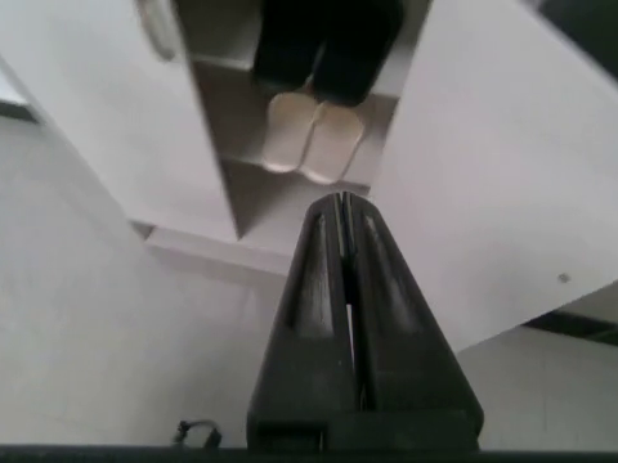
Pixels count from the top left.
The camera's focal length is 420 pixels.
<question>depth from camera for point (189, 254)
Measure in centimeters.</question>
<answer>96.0 centimeters</answer>
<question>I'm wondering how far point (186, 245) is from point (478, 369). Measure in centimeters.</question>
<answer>71.5 centimeters</answer>
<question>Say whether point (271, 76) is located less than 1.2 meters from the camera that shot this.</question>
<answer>yes</answer>
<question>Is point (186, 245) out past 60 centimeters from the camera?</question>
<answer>yes</answer>
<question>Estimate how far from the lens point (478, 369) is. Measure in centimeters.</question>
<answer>93.6 centimeters</answer>
